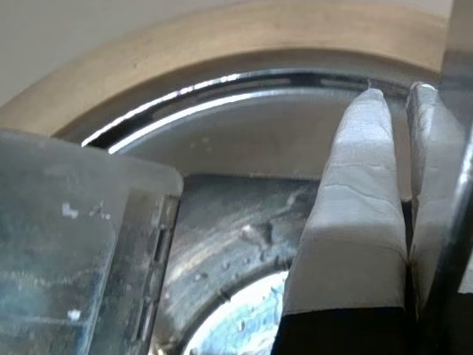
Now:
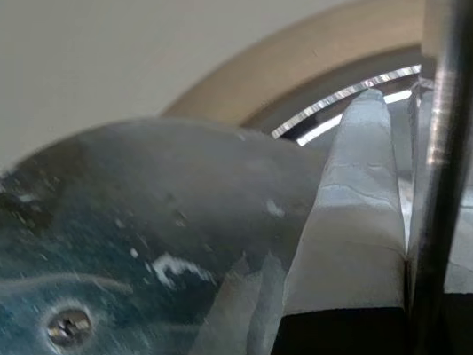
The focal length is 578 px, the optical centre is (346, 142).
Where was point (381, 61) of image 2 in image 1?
[193, 73]
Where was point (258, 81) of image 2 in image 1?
[75, 93]
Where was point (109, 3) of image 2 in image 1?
out of view
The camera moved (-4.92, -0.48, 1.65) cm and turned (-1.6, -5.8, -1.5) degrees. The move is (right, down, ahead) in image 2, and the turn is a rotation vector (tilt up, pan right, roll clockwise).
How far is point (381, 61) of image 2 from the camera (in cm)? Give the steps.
Same point in image 1: (193, 73)
Lens distortion: small
With the camera's turn undone = (193, 73) rotated by (1.6, 5.8, 1.5) degrees = (256, 55)
Parallax in x = 256 - 381 = -125 px
Pixels from centre = 256 - 346 = -90 px
Depth = (focal length * move right - pixels from centre * move ahead) / parallax = (578 * (-4.92) - (-90) * 1.65) / (-125) = (-2843.76 - (-148.5)) / (-125) = -2695.26 / (-125) = 21.6 cm
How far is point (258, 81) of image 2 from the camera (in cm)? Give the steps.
Same point in image 1: (75, 93)
Lens distortion: small
With the camera's turn undone = (75, 93) rotated by (1.6, 5.8, 1.5) degrees = (144, 73)
Parallax in x = 144 - 258 = -114 px
Pixels from centre = 144 - 346 = -202 px
Depth = (focal length * move right - pixels from centre * move ahead) / parallax = (578 * (-4.92) - (-202) * 1.65) / (-114) = (-2843.76 - (-333.3)) / (-114) = -2510.46 / (-114) = 22.0 cm
